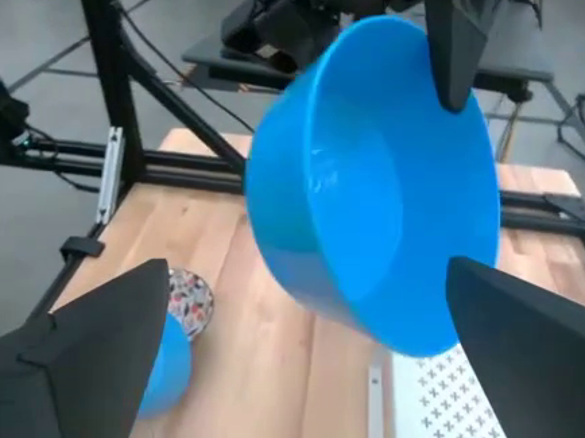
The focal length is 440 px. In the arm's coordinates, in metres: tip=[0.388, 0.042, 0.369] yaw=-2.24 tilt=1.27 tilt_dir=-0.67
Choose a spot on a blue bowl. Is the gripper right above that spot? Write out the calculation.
Blue bowl: at (374, 202)
Going straight down, the gripper lands: below the image
Error right in the image ~ 0.037 m
Error up in the image ~ 0.080 m
Image right, in the arm's axes = (cos(yaw), sin(yaw)) = (cos(-2.24), sin(-2.24)) = (-0.620, -0.784)
Image up, in the arm's axes = (-sin(yaw), cos(yaw)) = (0.784, -0.620)
Move = error right * image right + error up * image up = 0.037 * (-0.620, -0.784) + 0.080 * (0.784, -0.620) = (0.040, -0.079) m
Goal = tip + move = (0.388, 0.042) + (0.040, -0.079) = (0.428, -0.037) m
Length of the move = sqrt(0.040**2 + (-0.079)**2) = 0.089 m
Lined up (within 0.02 m)? 0.089 >= 0.02, so no
